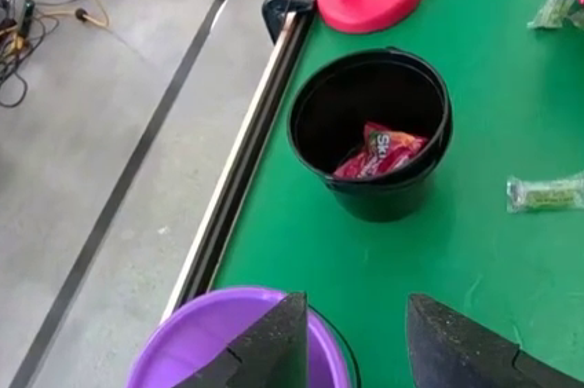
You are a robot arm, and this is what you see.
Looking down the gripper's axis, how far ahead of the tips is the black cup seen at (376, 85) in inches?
Approx. 15.1 inches.

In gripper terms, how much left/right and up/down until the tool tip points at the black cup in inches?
Adjust 1.9 inches right and 1.7 inches up.

